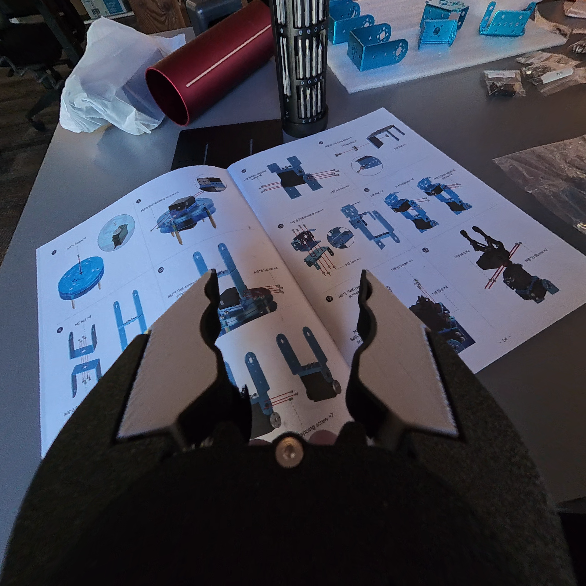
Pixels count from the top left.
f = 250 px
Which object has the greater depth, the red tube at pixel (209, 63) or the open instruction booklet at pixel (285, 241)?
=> The red tube.
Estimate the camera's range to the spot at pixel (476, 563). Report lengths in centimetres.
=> About 3.8 cm.
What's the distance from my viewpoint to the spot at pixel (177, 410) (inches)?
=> About 2.5 in.
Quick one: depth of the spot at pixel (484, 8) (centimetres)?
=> About 37.0 cm.
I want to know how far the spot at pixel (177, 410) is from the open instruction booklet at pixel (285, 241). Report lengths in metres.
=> About 0.178 m.
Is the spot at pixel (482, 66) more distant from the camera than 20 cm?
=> Yes.
